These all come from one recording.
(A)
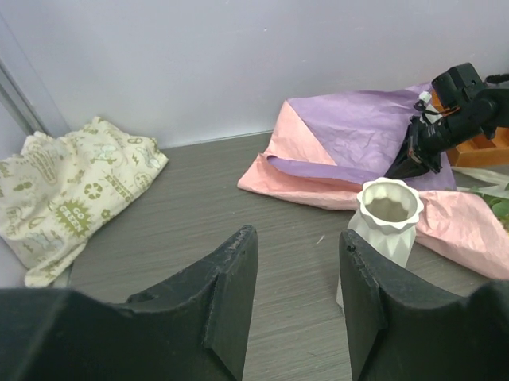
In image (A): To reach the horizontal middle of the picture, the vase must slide left.
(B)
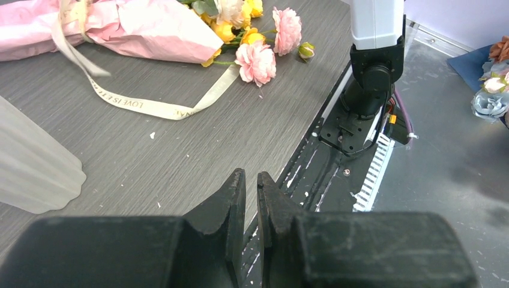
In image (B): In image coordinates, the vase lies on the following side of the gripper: left.
